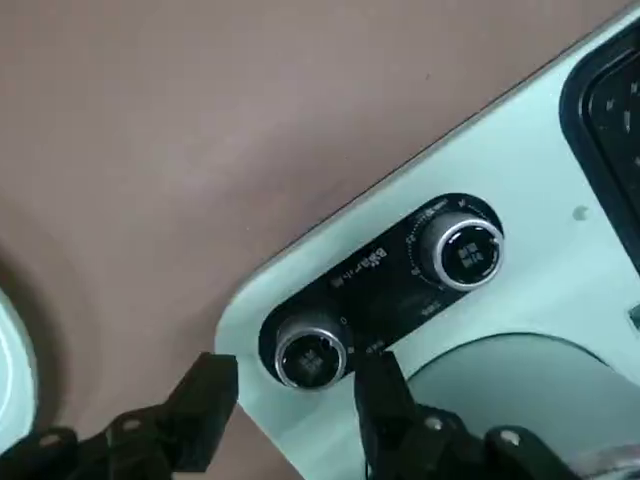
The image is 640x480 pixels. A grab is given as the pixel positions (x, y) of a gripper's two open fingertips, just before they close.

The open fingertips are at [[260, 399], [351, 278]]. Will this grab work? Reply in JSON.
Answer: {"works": true}

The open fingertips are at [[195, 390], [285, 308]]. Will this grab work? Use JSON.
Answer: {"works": false, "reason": "slips"}

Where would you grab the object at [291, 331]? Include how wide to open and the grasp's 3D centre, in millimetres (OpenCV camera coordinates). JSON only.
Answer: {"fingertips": [[254, 347], [368, 340]], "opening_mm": 55, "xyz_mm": [-5, 48, 186]}

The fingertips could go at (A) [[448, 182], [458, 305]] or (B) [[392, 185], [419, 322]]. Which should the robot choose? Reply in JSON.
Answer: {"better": "A", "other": "slips"}

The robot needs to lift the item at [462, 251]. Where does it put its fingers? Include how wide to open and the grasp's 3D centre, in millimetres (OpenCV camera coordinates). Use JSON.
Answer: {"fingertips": [[419, 300], [482, 193]], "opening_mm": 58, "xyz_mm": [60, 2, 180]}

